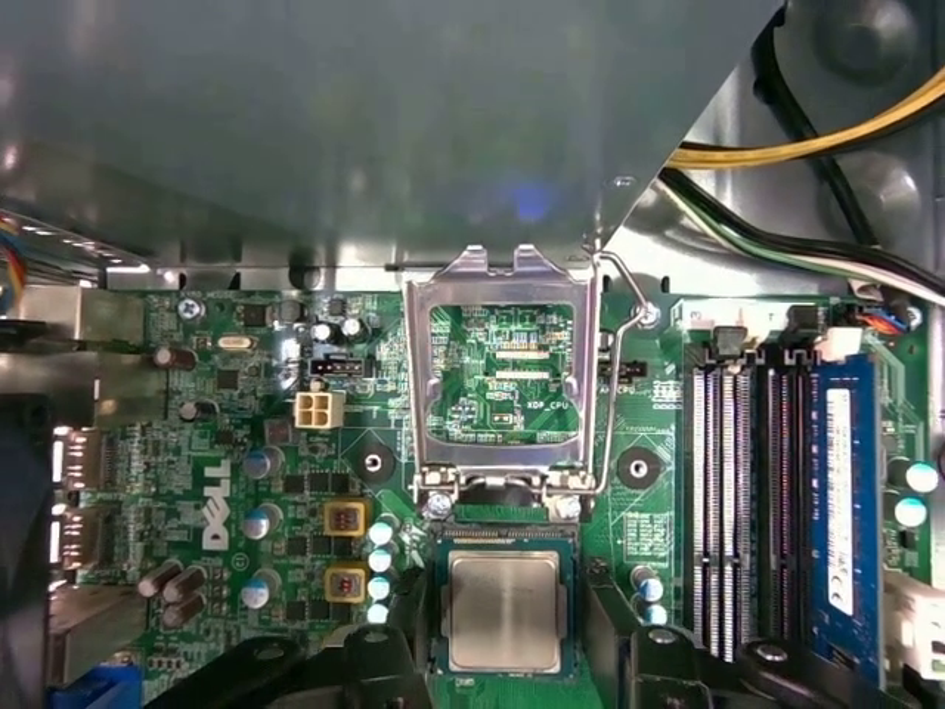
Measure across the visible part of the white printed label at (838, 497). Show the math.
Real size ≈ 5.3 cm
Edges: (838, 389), (840, 610)
Apparent size = sqrt((840 - 838)^2 + (610 - 389)^2) = 221 px
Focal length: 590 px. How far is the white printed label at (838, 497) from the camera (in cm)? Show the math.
Distance from the camera = focal length * real size / apparent size = 590 * 5.3 / 221 = 14.1 cm
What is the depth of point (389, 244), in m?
0.149
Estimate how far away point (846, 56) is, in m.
0.177
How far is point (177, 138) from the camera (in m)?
0.085
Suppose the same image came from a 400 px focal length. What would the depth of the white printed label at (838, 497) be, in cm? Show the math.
Distance from the camera = focal length * real size / apparent size = 400 * 5.3 / 221 = 9.6 cm
